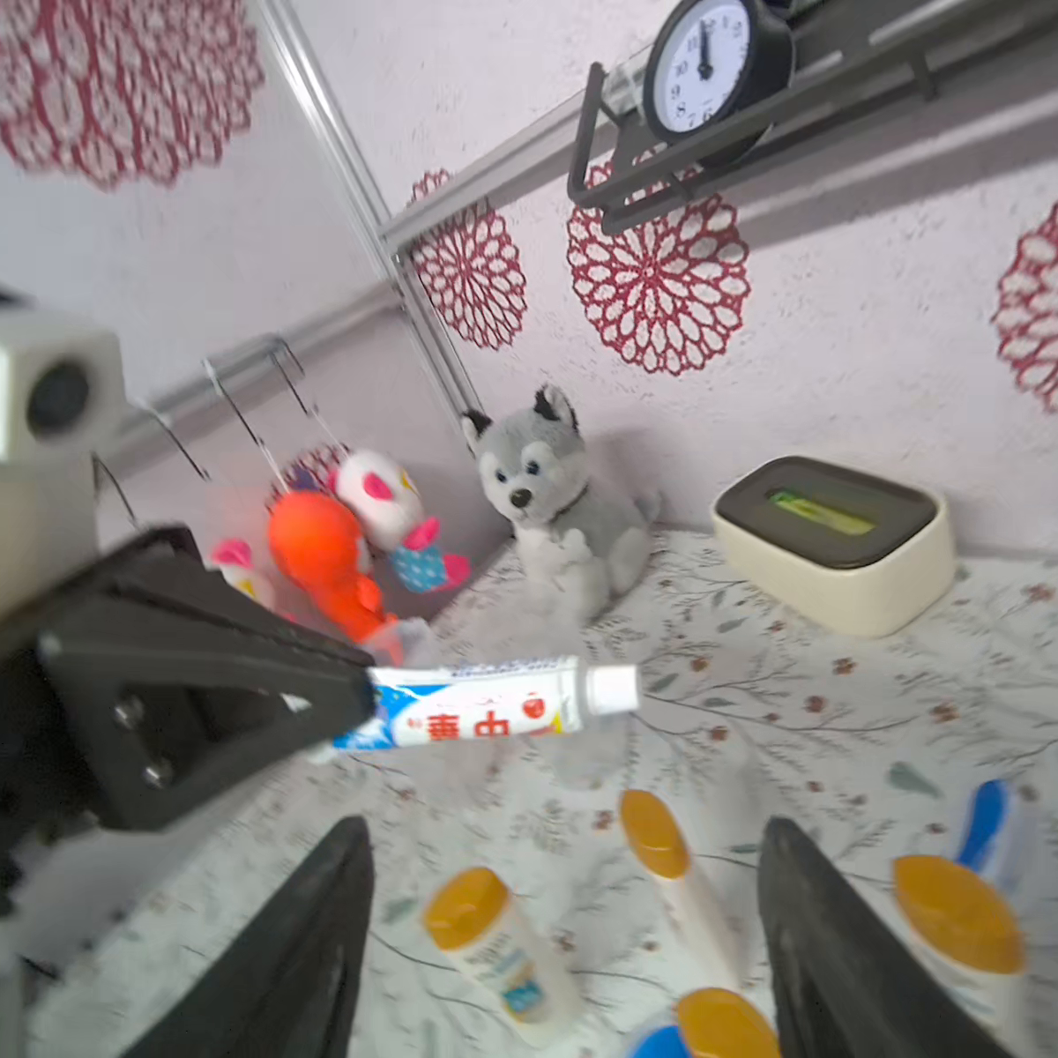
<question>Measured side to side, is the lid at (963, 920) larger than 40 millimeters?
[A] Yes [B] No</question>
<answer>B</answer>
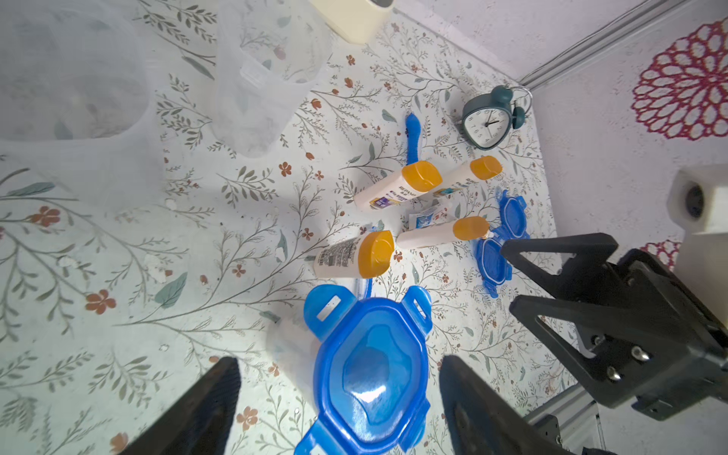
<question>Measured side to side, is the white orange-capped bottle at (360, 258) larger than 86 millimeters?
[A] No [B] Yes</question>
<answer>A</answer>
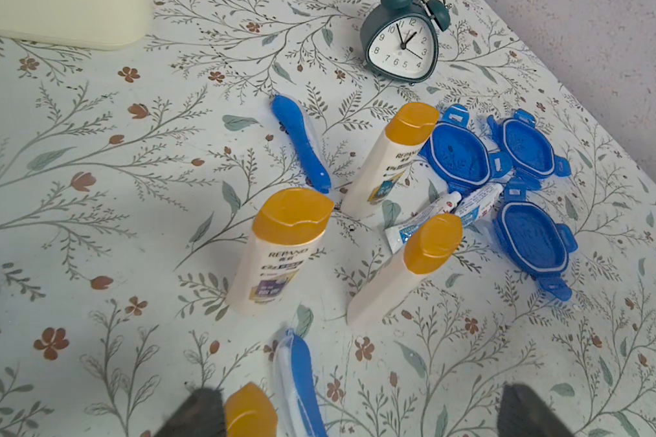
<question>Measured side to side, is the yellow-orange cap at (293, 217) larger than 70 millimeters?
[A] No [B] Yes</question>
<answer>A</answer>
